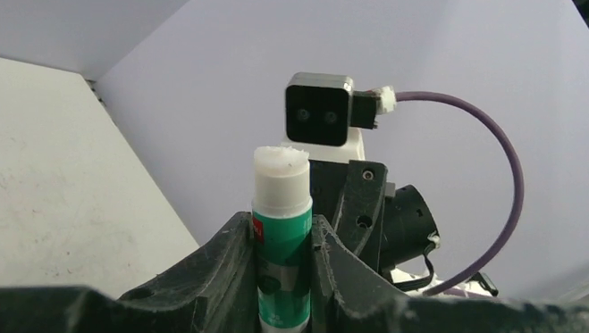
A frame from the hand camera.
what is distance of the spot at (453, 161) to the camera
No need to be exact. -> 84 cm, roughly.
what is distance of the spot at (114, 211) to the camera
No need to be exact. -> 68 cm, roughly.
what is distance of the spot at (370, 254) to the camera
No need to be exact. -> 22 cm, roughly.
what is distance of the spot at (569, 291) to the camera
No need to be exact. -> 83 cm, roughly.
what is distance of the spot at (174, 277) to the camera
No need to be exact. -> 8 cm, roughly.
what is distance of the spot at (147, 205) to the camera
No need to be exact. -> 77 cm, roughly.
